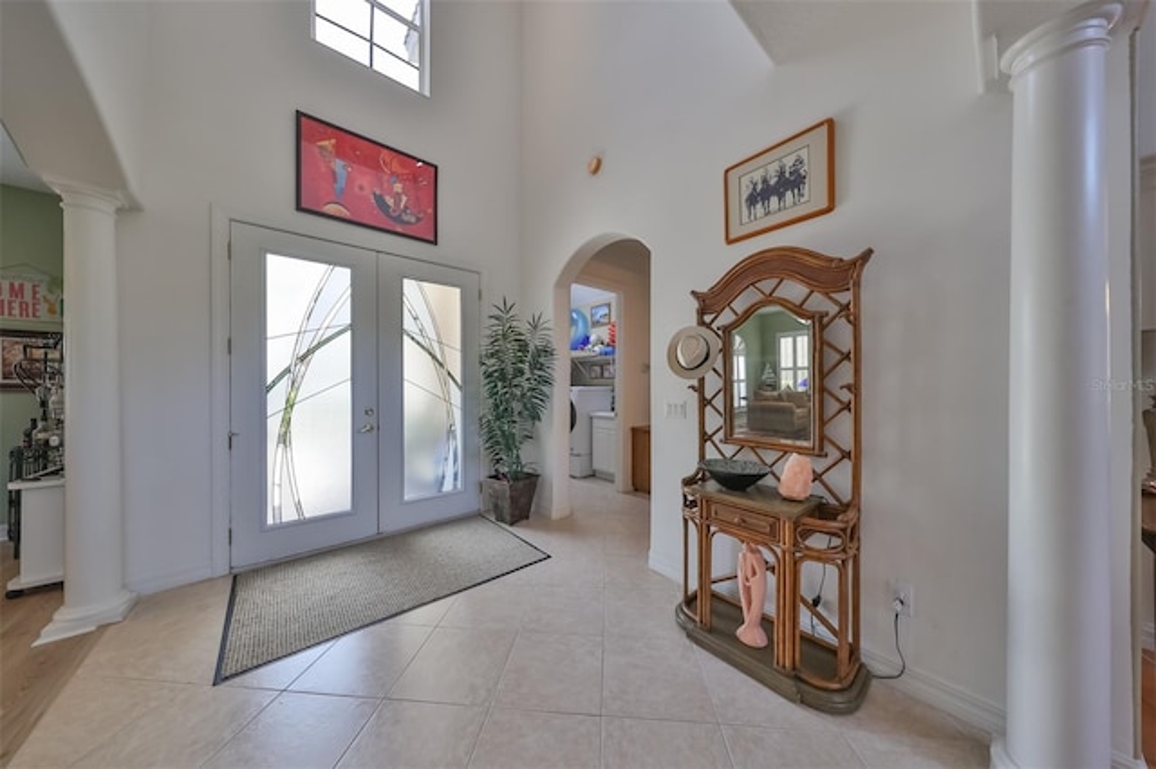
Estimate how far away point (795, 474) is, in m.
1.691
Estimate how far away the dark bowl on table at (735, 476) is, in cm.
189.5
